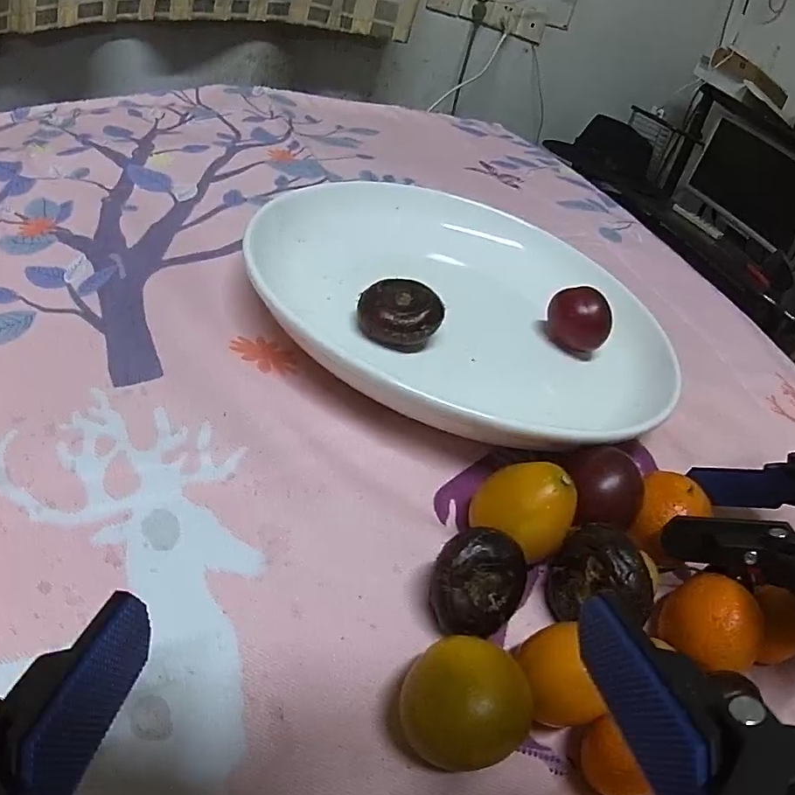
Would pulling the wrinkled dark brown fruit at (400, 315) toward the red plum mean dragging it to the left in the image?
no
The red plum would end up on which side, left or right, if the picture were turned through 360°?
right
